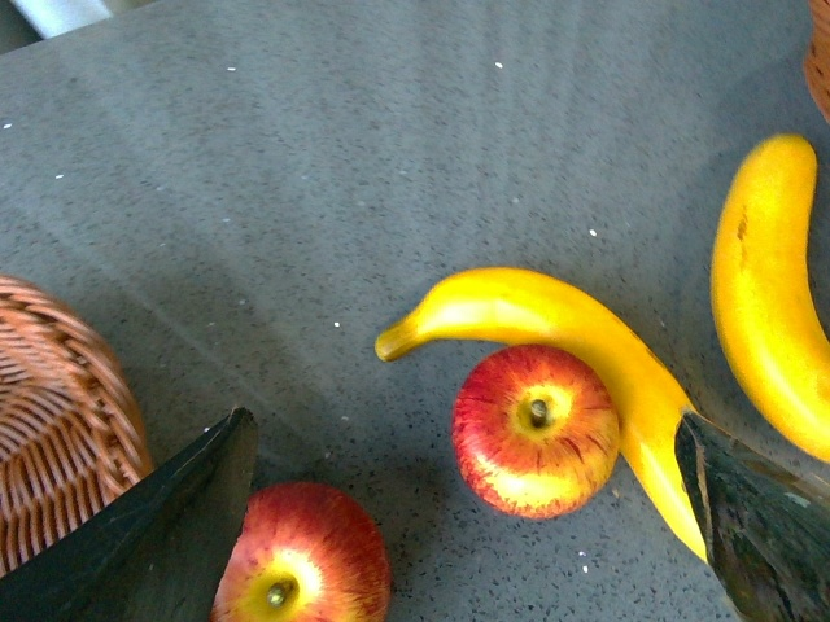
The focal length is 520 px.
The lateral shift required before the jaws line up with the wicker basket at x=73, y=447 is seventeen centimetres left.
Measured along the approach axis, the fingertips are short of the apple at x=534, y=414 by eight centimetres.
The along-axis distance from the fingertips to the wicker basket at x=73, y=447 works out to eleven centimetres.
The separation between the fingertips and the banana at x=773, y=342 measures twenty-one centimetres.
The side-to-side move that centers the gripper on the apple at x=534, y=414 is four centimetres right.
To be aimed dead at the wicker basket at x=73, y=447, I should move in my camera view down.
